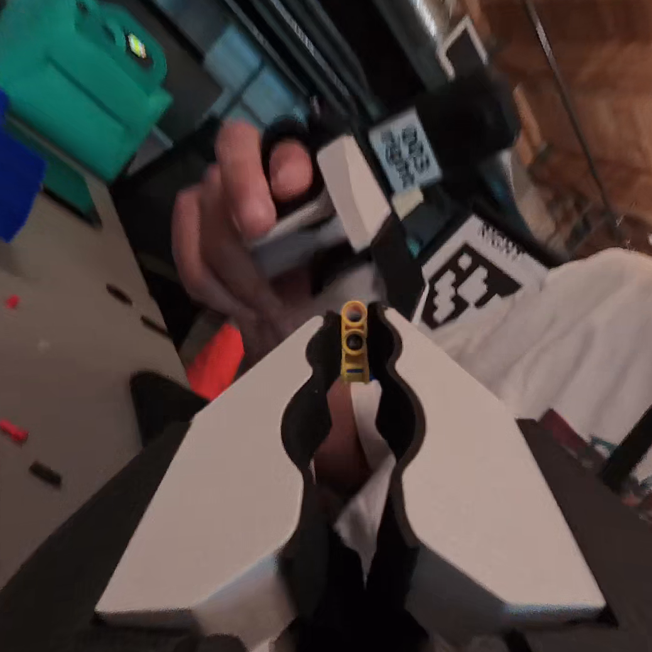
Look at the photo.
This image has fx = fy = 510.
<question>Let me know the depth of pixel <285, 593>. (Unit: centimeters) Number only.</question>
<answer>6.6</answer>
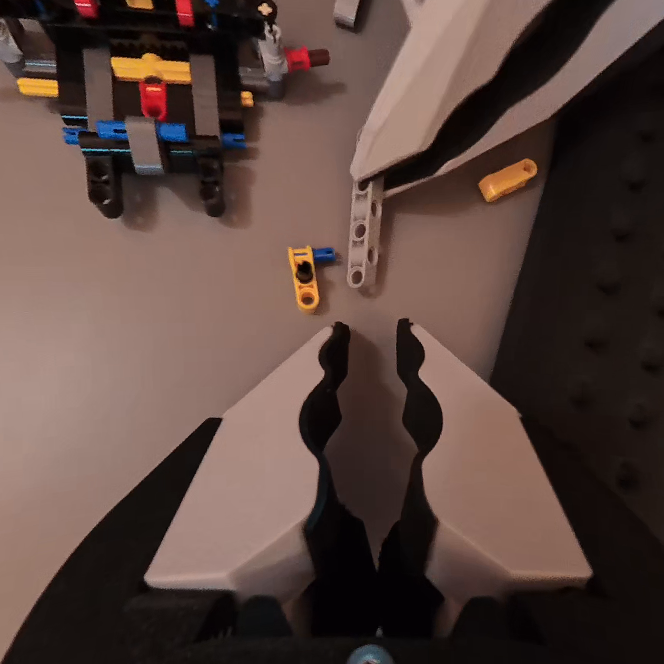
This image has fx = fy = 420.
<question>Let me know the depth of pixel <438, 566>. (Unit: centimeters) Number only.</question>
<answer>6.6</answer>
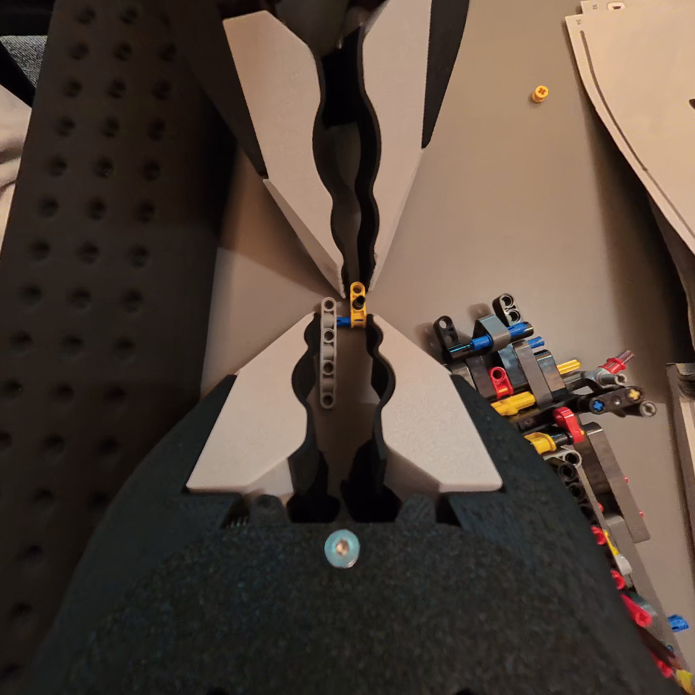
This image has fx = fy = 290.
<question>Let me know the depth of pixel <325, 136>. (Unit: centimeters) Number only.</question>
<answer>16.8</answer>
